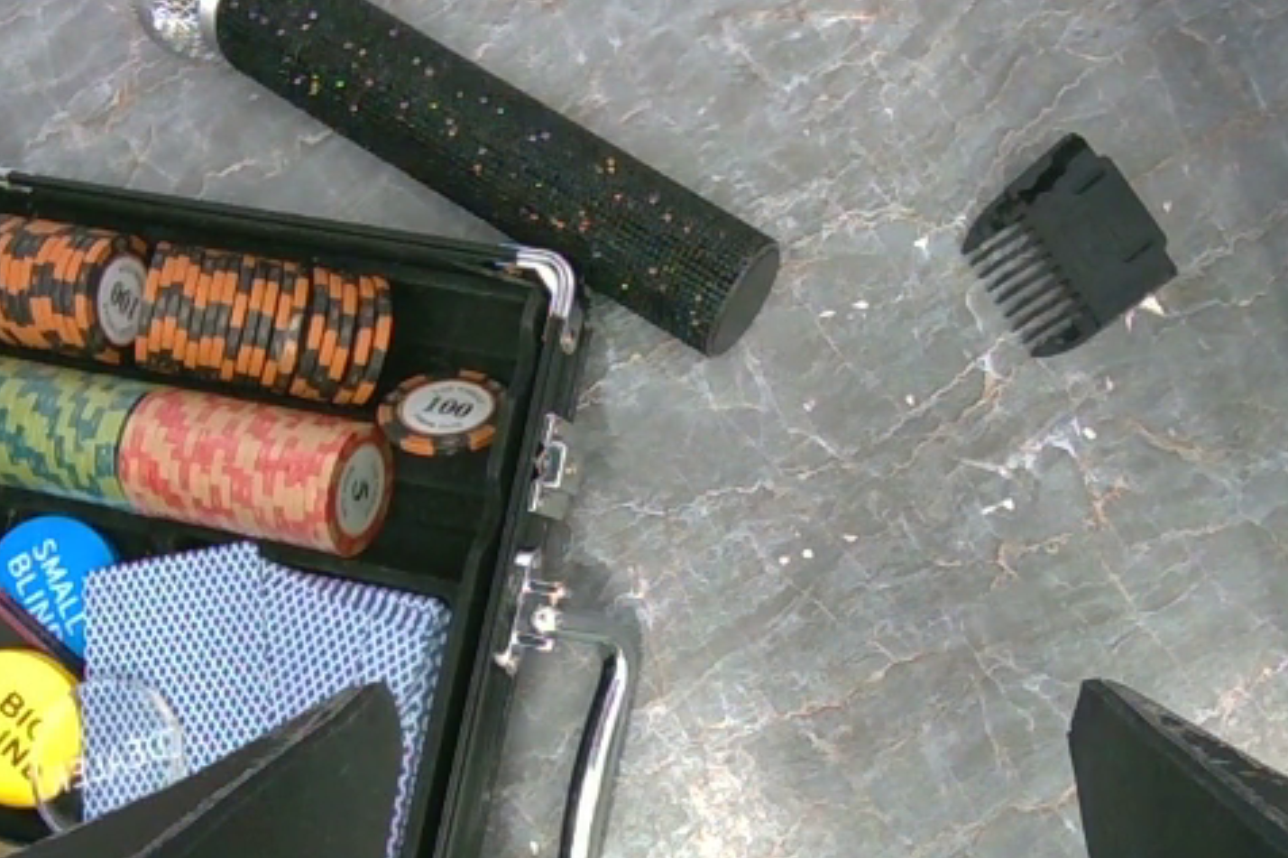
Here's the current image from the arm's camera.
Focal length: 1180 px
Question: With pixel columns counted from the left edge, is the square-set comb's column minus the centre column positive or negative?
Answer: positive

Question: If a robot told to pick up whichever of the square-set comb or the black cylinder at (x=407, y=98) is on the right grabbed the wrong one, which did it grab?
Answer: the black cylinder

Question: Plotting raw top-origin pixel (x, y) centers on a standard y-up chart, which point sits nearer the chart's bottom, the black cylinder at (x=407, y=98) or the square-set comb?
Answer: the black cylinder

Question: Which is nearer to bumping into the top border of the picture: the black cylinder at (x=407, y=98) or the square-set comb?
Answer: the black cylinder

